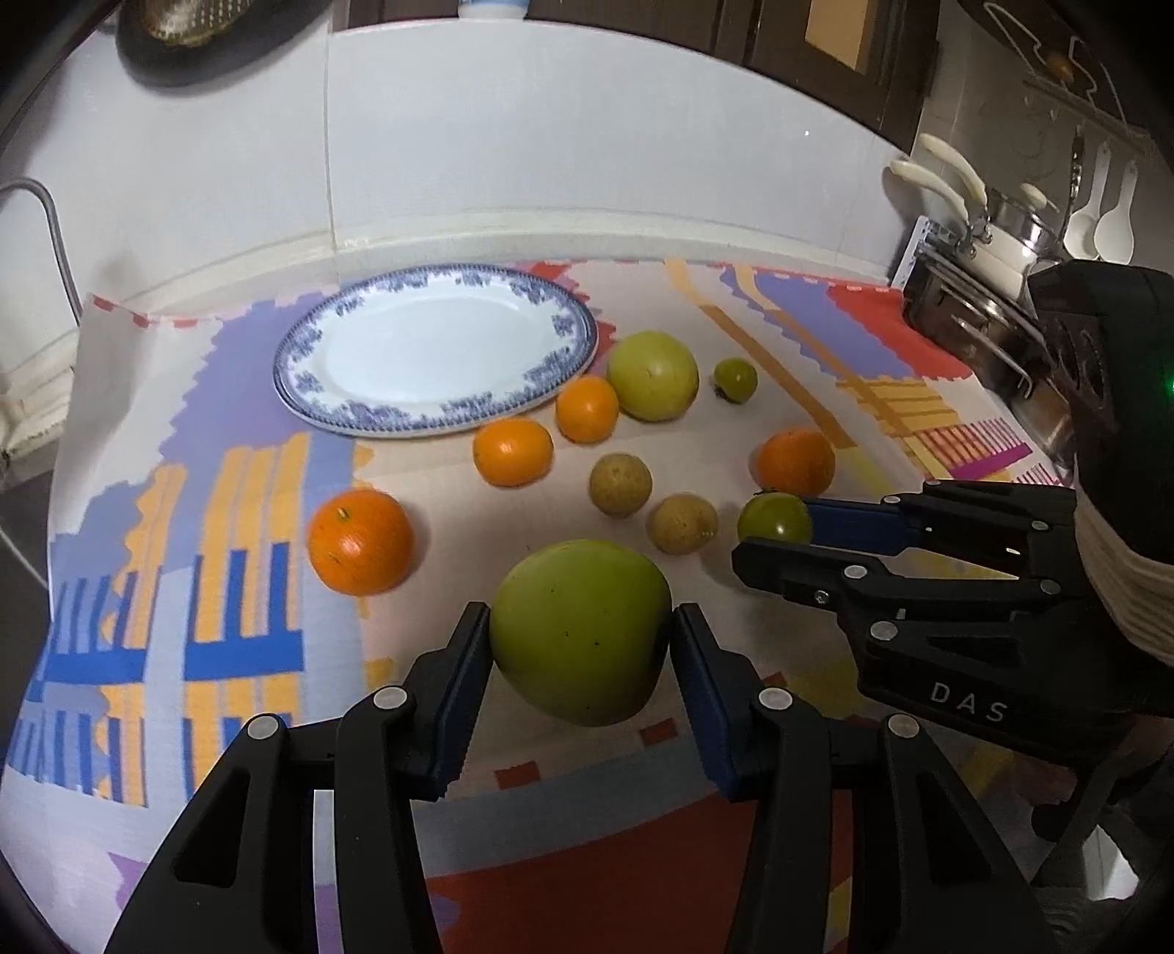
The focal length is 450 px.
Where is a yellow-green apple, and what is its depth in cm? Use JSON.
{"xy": [654, 377], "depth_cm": 22.1}
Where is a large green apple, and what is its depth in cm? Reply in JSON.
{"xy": [580, 632], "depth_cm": 9.4}
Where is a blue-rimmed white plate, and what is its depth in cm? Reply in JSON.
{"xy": [294, 367], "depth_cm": 23.6}
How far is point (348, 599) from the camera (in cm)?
15.8
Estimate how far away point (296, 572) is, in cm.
16.1
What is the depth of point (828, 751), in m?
0.06
